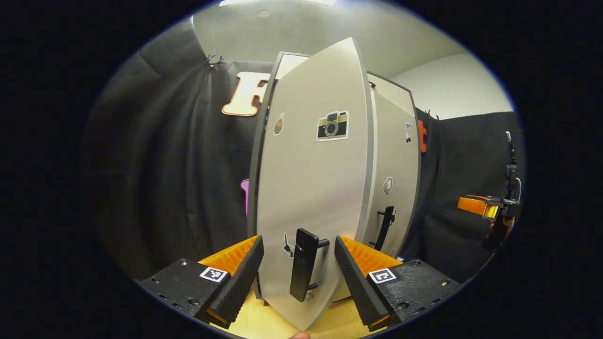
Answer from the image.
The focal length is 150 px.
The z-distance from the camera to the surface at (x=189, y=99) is 48.6 cm.
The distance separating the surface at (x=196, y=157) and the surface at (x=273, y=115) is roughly 51.1 cm.
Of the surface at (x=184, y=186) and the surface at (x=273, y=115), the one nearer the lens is the surface at (x=273, y=115).
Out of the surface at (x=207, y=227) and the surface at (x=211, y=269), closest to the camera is the surface at (x=211, y=269).
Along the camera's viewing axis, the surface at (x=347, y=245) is 12.2 cm out.
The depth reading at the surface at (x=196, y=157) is 56.9 cm.
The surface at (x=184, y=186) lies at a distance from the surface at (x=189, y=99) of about 46.2 cm.
